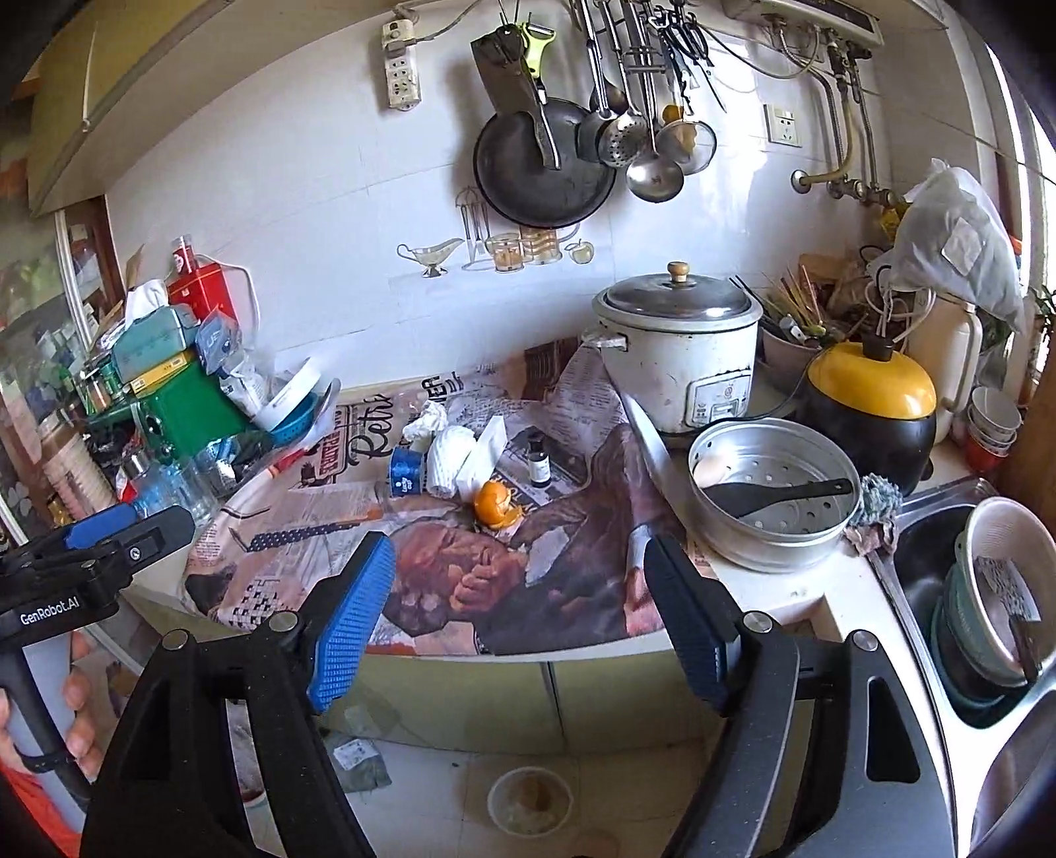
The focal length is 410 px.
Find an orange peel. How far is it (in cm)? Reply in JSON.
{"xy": [495, 505], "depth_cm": 48.2}
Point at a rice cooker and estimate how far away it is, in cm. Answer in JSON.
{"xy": [680, 357], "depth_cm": 46.9}
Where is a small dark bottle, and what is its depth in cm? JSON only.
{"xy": [540, 459], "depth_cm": 53.0}
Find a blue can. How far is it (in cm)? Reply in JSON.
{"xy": [404, 472], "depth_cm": 54.7}
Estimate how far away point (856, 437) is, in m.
0.400
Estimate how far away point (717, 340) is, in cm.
44.9
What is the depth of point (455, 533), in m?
0.502
